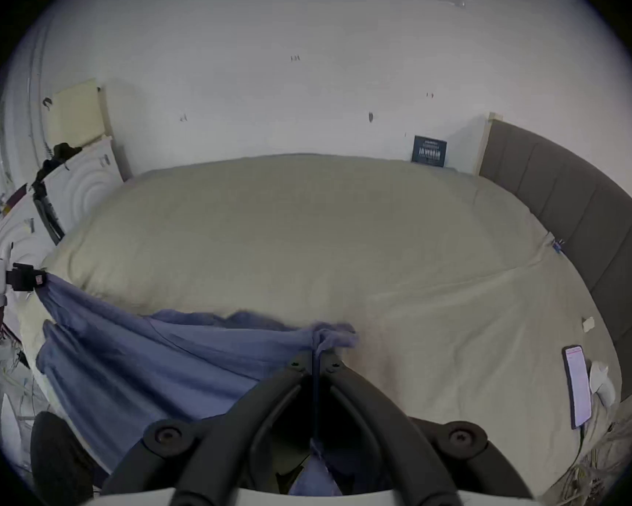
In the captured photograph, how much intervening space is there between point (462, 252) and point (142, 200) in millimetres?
1044

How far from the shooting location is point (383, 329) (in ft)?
0.822

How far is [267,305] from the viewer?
282 mm

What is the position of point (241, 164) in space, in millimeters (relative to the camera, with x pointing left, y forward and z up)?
(334, 847, 398)

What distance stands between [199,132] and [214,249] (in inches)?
37.49

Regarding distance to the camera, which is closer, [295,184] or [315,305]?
[315,305]

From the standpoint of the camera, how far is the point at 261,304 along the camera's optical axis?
285mm

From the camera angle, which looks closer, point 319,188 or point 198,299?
point 198,299

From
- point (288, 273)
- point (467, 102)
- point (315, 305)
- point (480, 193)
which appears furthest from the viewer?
point (467, 102)

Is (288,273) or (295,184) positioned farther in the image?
(295,184)

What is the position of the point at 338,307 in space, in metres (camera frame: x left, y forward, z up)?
(-0.030, 0.279, -0.075)

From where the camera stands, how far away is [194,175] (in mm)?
797

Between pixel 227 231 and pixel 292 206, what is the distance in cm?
16.5

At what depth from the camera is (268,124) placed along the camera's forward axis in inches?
34.82

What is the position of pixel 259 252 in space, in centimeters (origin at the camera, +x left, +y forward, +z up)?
(10.2, 36.8, 0.2)

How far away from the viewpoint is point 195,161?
102.1cm

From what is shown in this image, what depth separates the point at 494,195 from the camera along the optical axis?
55.9cm

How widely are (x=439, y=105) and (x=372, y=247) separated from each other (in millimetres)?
903

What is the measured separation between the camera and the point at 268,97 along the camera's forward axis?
2.607 ft

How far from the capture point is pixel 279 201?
518mm

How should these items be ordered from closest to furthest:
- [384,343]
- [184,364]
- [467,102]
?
[184,364] → [384,343] → [467,102]

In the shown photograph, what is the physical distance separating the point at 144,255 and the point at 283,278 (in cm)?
34.4

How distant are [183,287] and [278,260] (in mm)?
172
